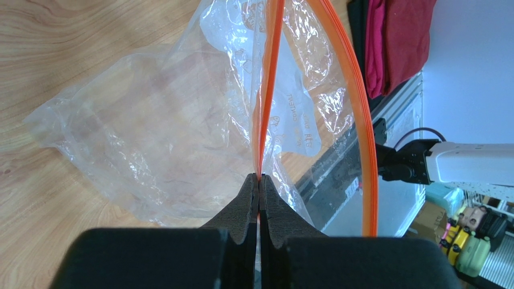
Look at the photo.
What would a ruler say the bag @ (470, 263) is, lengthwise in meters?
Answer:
0.44
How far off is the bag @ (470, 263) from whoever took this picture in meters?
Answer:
3.00
